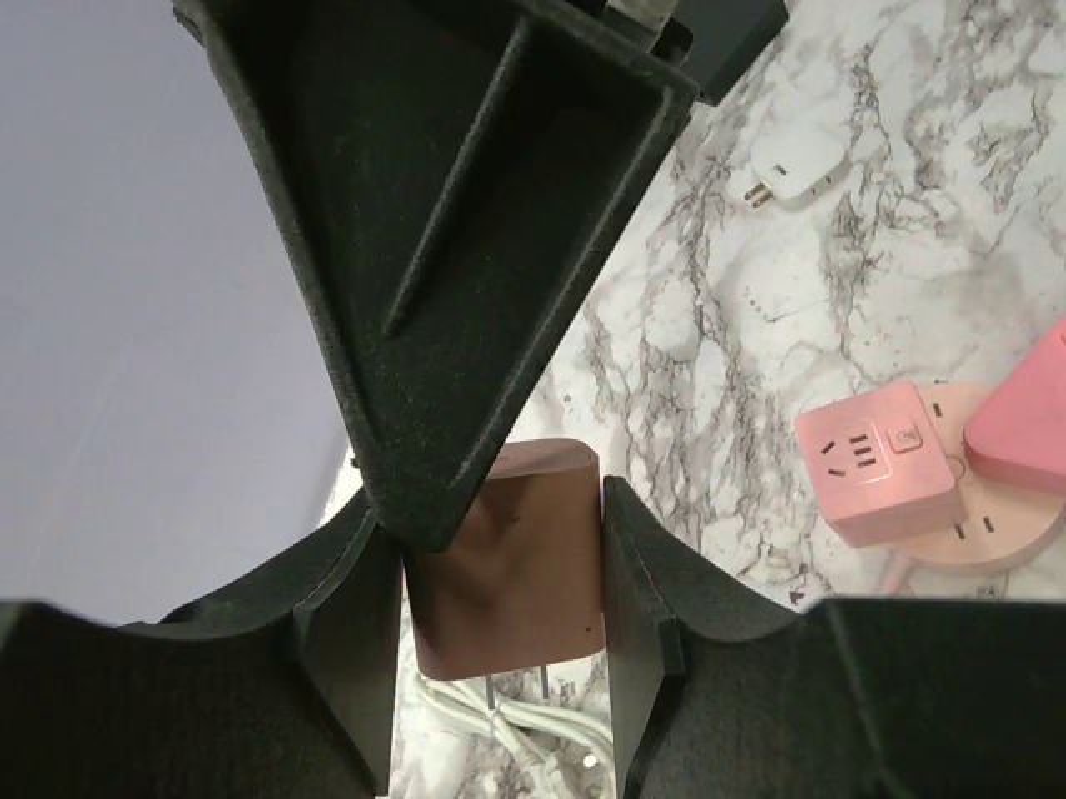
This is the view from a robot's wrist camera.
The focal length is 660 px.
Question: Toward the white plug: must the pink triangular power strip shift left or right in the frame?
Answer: left

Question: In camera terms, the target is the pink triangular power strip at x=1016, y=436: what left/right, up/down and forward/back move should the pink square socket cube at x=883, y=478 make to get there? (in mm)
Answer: 63 mm to the right, 19 mm up, 1 mm back

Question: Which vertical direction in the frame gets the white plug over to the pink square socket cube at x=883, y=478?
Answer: down

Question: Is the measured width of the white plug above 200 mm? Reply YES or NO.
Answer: NO

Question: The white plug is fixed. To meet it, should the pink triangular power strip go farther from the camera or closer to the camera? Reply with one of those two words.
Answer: farther

